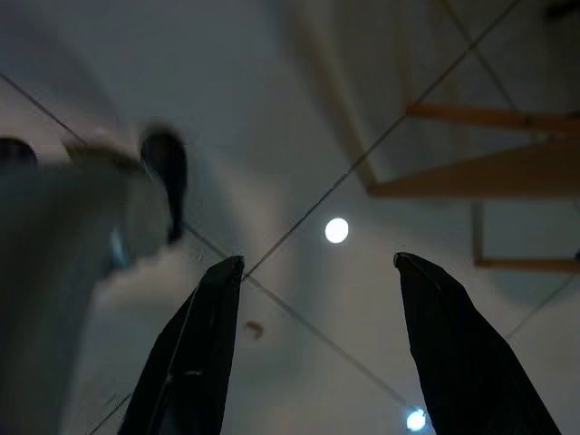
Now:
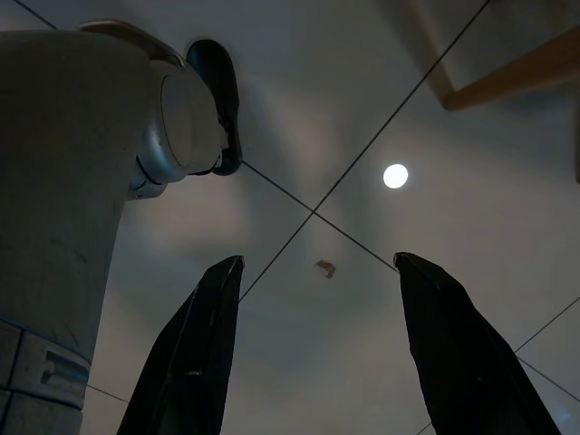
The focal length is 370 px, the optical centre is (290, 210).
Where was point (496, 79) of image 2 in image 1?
[404, 184]
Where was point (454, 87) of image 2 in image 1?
[377, 179]
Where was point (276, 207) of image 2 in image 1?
hidden
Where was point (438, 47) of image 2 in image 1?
[364, 145]
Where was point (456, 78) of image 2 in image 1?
[379, 172]
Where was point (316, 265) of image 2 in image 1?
[247, 325]
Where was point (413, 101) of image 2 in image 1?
[343, 187]
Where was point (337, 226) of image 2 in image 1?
[269, 290]
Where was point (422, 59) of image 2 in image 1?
[352, 154]
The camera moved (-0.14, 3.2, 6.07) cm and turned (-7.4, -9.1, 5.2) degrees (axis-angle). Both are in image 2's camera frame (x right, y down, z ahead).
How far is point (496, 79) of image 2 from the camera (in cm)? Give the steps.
Same point in image 1: (404, 184)
Lens distortion: small
Without the rotation = (404, 184) rotated by (7.4, 9.1, -5.2) degrees = (470, 118)
Shift in y = 118 - 79 = 39 px
Pixels from centre = 118 - 210 = -92 px
Depth = (focal length * move down - pixels from centre * move ahead) / shift = (370 * 3.2 - (-92) * 6.07) / 39 = (1184 - (-558.44)) / 39 = 1742.44 / 39 = 44.7 cm
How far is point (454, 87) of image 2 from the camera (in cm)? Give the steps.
Same point in image 1: (377, 179)
Lens distortion: small
Without the rotation = (377, 179) rotated by (7.4, 9.1, -5.2) degrees = (439, 116)
Shift in y = 116 - 87 = 29 px
Pixels from centre = 116 - 210 = -94 px
Depth = (focal length * move down - pixels from centre * move ahead) / shift = (370 * 3.2 - (-94) * 6.07) / 29 = (1184 - (-570.58)) / 29 = 1754.58 / 29 = 60.5 cm
